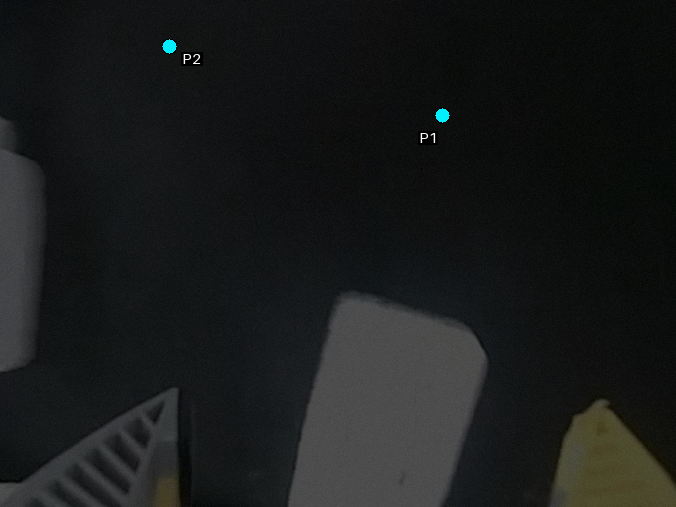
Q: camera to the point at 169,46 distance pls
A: It's about 7.0 in away.
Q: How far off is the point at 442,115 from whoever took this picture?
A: It's roughly 7.0 in from the lens.
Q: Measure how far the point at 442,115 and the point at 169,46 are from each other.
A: Best guess: 2.4 in.
